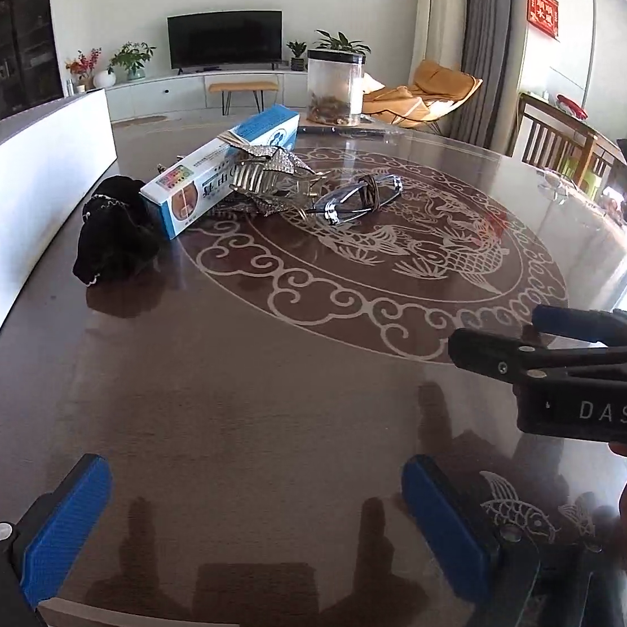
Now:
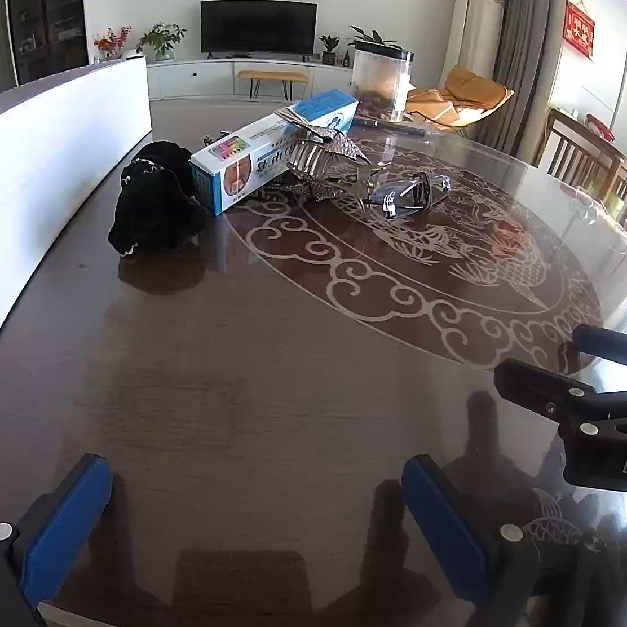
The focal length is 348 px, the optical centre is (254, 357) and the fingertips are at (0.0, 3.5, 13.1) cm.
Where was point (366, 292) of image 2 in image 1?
[306, 298]
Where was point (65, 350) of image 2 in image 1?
[43, 375]
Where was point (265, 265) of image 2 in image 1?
[213, 283]
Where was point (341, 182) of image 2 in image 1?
[284, 196]
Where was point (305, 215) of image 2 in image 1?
[252, 231]
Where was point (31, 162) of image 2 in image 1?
[4, 204]
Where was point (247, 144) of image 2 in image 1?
[191, 171]
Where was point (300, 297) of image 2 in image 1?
[244, 310]
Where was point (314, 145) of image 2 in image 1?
[256, 164]
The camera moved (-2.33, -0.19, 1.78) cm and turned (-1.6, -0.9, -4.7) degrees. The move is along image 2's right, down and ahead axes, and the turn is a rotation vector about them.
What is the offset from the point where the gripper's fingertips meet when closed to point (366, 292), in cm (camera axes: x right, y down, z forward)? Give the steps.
Match in image 1: (306, 298)
Lens distortion: too large to triangulate
Depth ≈ 17.5 cm
Right of the camera ≈ 5.9 cm
Down from the camera ≈ -3.5 cm
Offset = (right, down, depth) − fingertips = (5.9, -3.5, 17.5) − (0.0, 3.5, 13.1) = (5.9, -7.0, 4.4) cm
Between the fingers? no
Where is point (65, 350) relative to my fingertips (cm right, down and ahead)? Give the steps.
Match in image 1: (43, 375)
Lens distortion: too large to triangulate
Depth ≈ 14.6 cm
Right of the camera ≈ -8.9 cm
Down from the camera ≈ -0.3 cm
Offset = (right, down, depth) − fingertips = (-8.9, -0.3, 14.6) − (0.0, 3.5, 13.1) = (-8.9, -3.8, 1.5) cm
Between the fingers? no
